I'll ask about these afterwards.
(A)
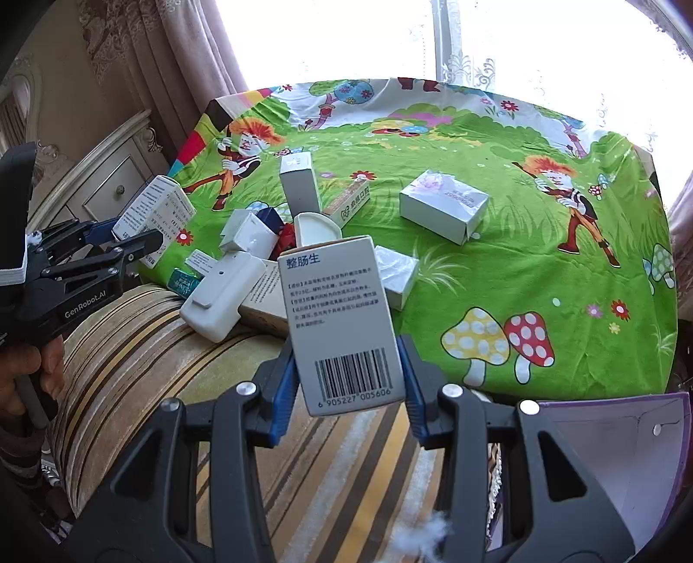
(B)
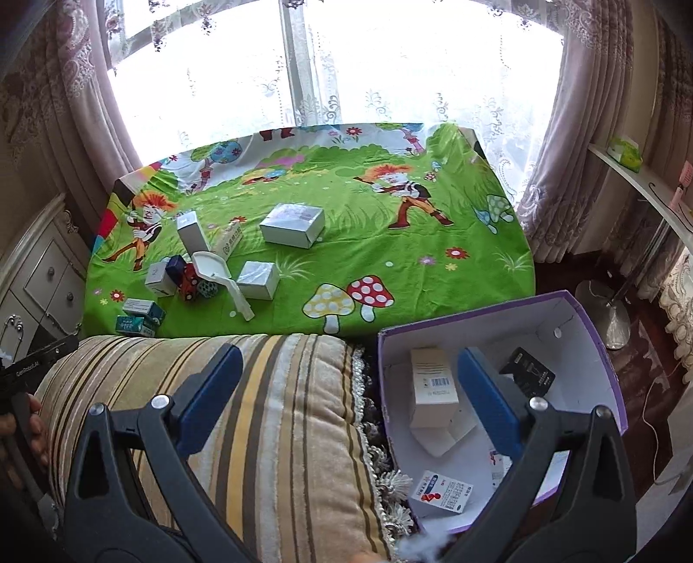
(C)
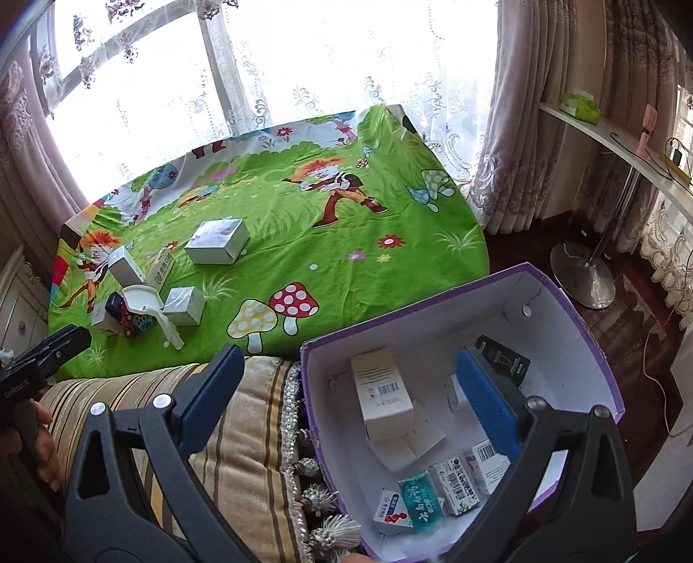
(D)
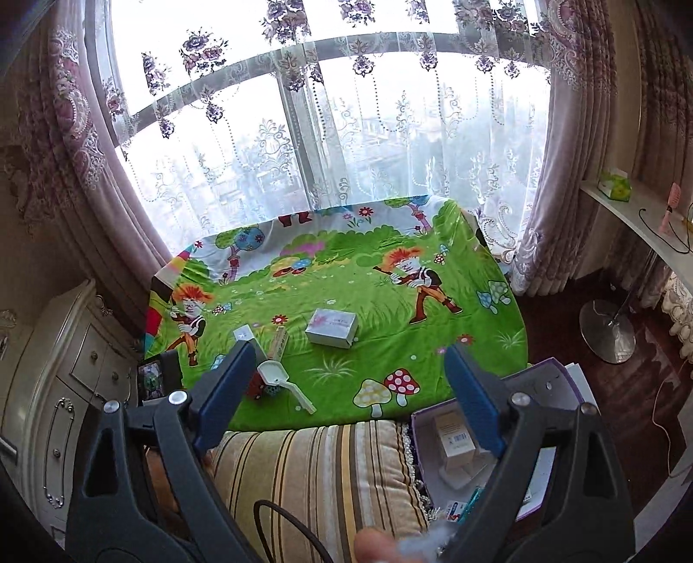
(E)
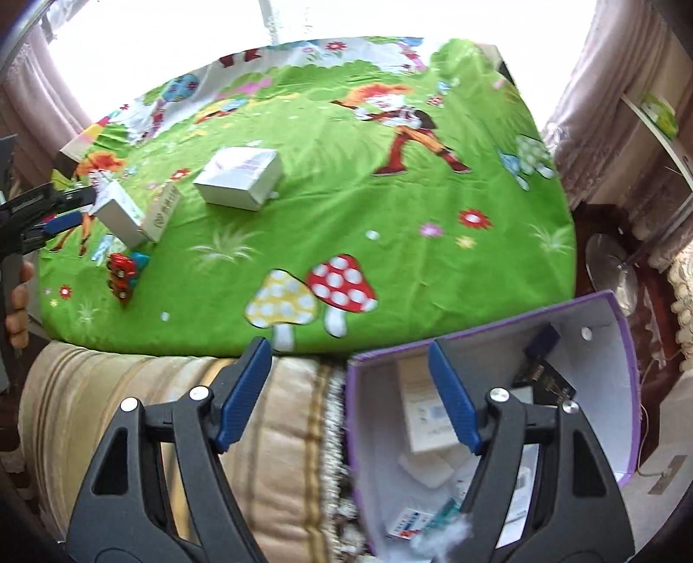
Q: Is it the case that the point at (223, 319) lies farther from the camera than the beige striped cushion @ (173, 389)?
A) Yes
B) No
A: A
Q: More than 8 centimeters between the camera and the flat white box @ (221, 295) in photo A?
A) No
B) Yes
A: B
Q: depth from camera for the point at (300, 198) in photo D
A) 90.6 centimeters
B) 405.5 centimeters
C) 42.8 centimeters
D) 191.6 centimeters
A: A
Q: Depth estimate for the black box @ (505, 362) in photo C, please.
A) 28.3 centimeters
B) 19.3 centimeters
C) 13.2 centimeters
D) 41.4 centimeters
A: A
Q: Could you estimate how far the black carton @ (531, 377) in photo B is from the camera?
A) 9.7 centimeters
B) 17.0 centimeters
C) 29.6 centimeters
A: C
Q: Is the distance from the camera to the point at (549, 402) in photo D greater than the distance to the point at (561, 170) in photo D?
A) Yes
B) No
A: B
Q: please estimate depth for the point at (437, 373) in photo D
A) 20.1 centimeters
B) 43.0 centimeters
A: B
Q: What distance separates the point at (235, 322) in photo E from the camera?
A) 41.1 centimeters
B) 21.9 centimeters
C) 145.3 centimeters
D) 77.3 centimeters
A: B
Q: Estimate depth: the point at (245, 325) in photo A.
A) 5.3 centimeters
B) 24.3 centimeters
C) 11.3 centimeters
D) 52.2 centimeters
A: B
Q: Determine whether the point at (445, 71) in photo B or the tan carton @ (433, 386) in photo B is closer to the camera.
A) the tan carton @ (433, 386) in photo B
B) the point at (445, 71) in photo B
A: A
